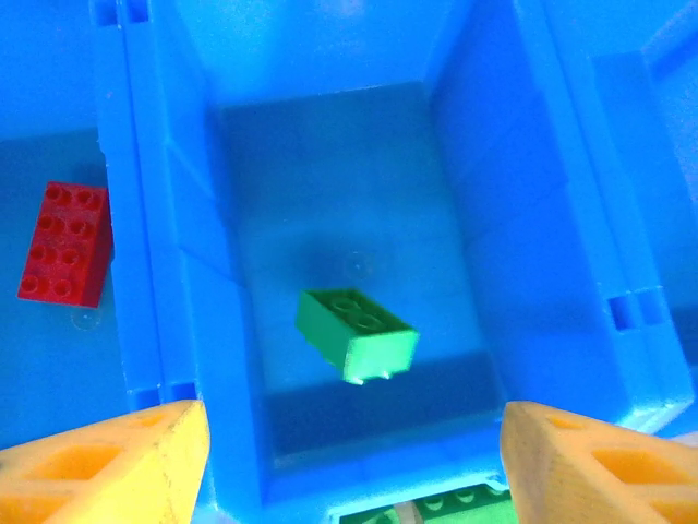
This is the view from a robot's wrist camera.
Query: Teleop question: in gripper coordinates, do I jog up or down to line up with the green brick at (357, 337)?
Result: down
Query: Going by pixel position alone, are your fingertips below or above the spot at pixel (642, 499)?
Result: above
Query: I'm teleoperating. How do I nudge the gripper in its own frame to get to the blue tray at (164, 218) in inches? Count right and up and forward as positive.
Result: [-2.4, 0.7, 2.2]
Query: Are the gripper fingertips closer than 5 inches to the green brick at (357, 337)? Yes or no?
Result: yes
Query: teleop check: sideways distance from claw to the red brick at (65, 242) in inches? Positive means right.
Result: -5.9
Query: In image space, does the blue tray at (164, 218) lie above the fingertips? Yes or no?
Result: yes
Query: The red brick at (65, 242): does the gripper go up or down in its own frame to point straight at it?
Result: down
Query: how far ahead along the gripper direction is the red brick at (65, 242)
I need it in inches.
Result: 5.0
